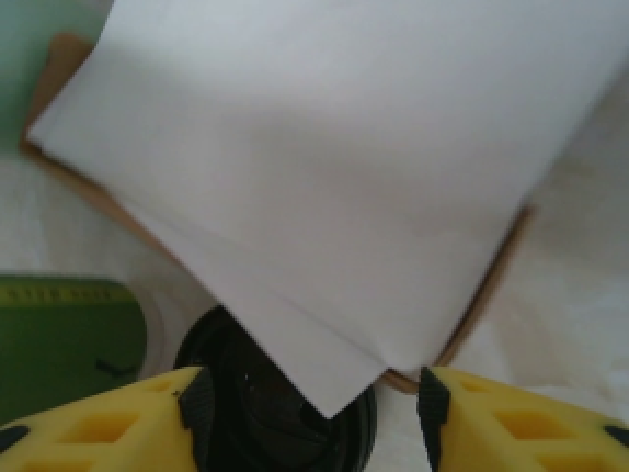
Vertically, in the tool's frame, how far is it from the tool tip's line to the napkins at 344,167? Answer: 38 mm up.
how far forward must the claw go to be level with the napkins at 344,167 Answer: 59 mm.
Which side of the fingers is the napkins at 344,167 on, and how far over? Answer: 10 mm right.
